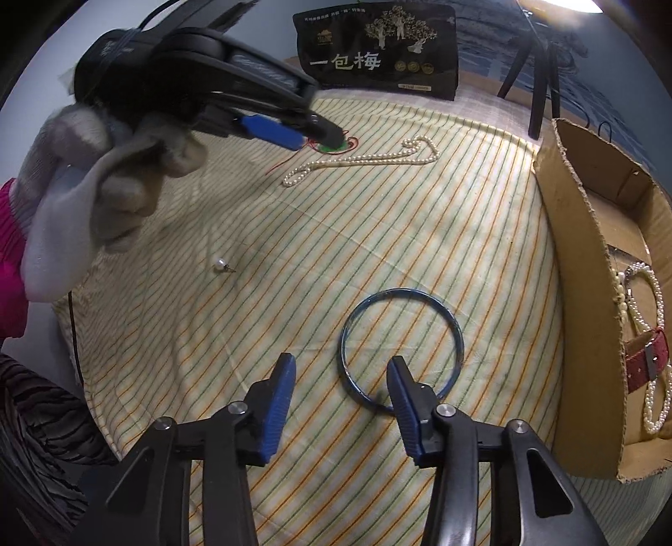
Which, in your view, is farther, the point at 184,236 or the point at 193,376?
the point at 184,236

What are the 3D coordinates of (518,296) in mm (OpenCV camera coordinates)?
(114, 3, 135)

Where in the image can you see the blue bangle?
[402, 347]

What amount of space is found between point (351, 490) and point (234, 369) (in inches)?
4.01

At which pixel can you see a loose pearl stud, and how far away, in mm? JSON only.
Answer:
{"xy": [220, 265], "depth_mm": 185}

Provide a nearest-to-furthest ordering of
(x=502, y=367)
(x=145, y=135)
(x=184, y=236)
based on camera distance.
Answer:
1. (x=145, y=135)
2. (x=502, y=367)
3. (x=184, y=236)

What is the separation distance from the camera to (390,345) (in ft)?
0.457

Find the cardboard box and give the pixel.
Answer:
(588, 315)

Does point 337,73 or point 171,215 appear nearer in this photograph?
point 171,215

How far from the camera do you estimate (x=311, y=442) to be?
124mm

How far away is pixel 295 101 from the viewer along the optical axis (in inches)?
3.88

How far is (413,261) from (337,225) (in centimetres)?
6.1

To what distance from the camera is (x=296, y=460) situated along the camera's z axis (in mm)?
120

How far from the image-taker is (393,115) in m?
0.243

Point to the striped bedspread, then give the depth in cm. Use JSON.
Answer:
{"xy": [420, 210], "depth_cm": 17.6}

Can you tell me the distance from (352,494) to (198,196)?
293mm

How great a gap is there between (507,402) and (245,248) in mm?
206

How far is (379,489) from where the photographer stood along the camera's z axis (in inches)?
4.16

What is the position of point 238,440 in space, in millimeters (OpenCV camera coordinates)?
(-29, 43, 62)

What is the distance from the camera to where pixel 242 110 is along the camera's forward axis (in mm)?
157

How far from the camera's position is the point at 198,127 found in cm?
14.2
